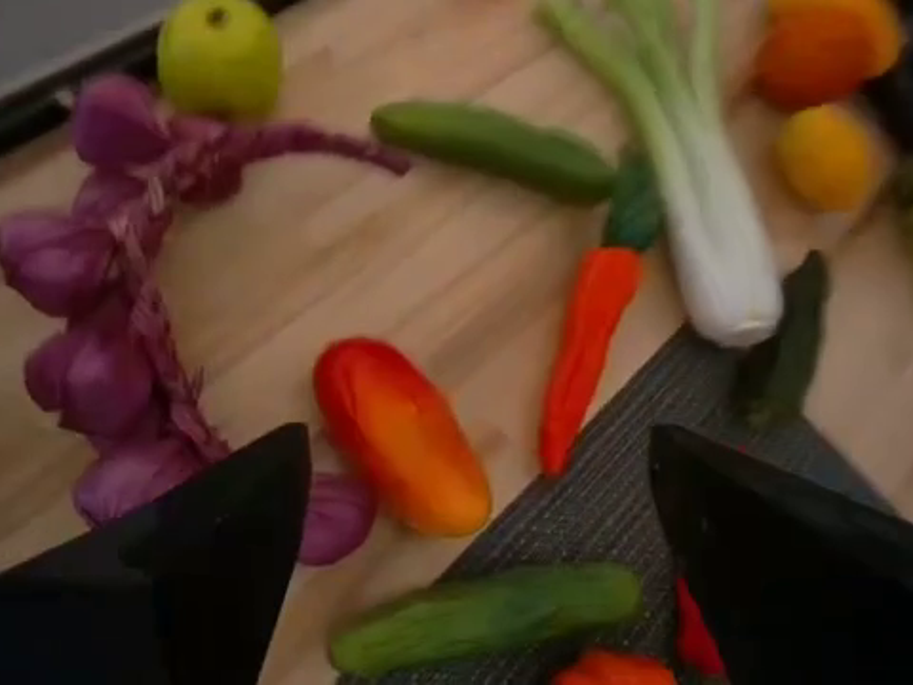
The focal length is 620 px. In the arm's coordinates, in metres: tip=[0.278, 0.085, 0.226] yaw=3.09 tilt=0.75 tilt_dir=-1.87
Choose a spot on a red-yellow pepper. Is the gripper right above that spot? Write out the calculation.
Red-yellow pepper: at (396, 436)
Going straight down, the gripper lands at: (357, 539)
Offset right in the picture ≈ 0.015 m
Offset up in the picture ≈ 0.046 m
Picture right, in the arm's axes = (cos(yaw), sin(yaw)) = (cos(3.09), sin(3.09)) = (-0.999, 0.052)
Picture up, in the arm's axes = (-sin(yaw), cos(yaw)) = (-0.052, -0.999)
Move = offset right × picture right + offset up × picture up = 0.015 × (-0.999, 0.052) + 0.046 × (-0.052, -0.999) = (-0.017, -0.045) m
New position = tip + move = (0.278, 0.085) + (-0.017, -0.045) = (0.261, 0.040) m
Distance to move = √((-0.017)² + (-0.045)²) = 0.048 m
Lined up (within 0.02 m)? 0.048 ≥ 0.02, so no
